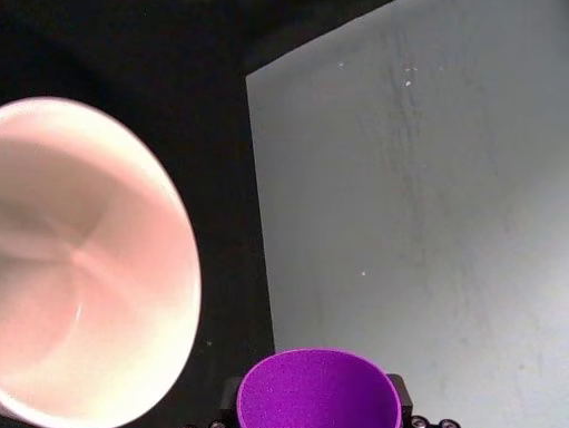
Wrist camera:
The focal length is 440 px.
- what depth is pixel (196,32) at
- Around 0.475 m
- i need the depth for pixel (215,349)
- Around 0.366 m
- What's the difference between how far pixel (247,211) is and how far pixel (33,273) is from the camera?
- Around 0.257 m
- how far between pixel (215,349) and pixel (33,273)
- Around 0.180 m
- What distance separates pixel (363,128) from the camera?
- Around 0.806 m
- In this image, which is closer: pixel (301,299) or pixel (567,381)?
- Pixel (567,381)
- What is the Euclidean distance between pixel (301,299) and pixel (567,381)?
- Around 0.416 m
